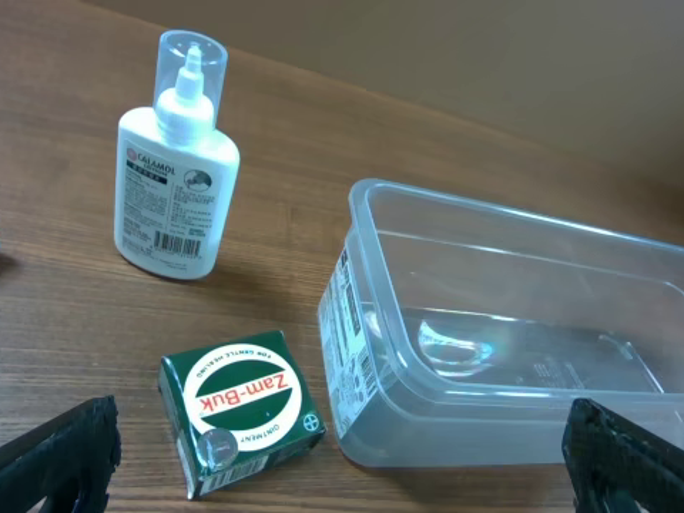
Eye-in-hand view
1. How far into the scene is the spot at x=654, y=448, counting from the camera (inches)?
2.8 in
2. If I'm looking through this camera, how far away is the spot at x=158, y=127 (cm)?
22.3 cm
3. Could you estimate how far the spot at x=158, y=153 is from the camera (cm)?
22.5 cm
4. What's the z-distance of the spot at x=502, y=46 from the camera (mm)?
580 mm
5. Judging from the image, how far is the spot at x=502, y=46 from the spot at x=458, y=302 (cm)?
40.0 cm
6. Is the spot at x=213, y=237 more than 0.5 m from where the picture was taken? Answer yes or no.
no
